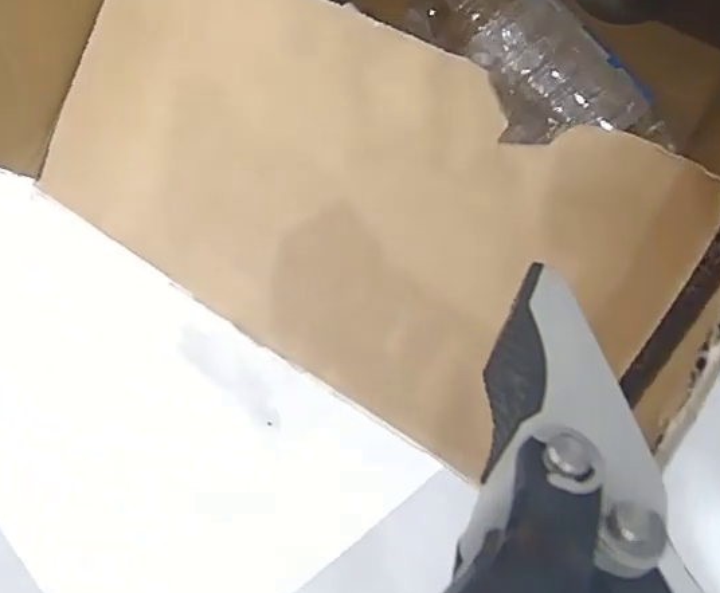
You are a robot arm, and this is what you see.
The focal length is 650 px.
how far away is pixel (130, 358) from the camera in this shot
A: 23.1 centimeters
B: 43.8 centimeters
B: 43.8 centimeters
how far away is pixel (309, 291) from the camera in this shot
A: 10.9 centimeters
B: 5.0 centimeters
C: 51.7 centimeters
D: 23.8 centimeters
D: 23.8 centimeters
how far away is pixel (145, 420) from the camera in this shot
A: 158.6 centimeters
B: 43.7 centimeters
C: 83.3 centimeters
B: 43.7 centimeters
how far away is pixel (589, 277) from the camera in this shot
A: 10.5 centimeters
B: 21.5 centimeters
C: 5.2 centimeters
B: 21.5 centimeters
how far away is pixel (415, 211) from the camera in this shot
A: 22.5 centimeters
B: 13.9 centimeters
C: 36.4 centimeters
D: 58.9 centimeters
A: 22.5 centimeters
how far away is pixel (176, 156) from the camera in this shot
A: 98.0 centimeters
B: 24.5 centimeters
C: 48.9 centimeters
D: 196.0 centimeters
B: 24.5 centimeters
How far is pixel (130, 358) from pixel (589, 277)?
A: 32.3 centimeters
B: 63.1 centimeters
A: 32.3 centimeters
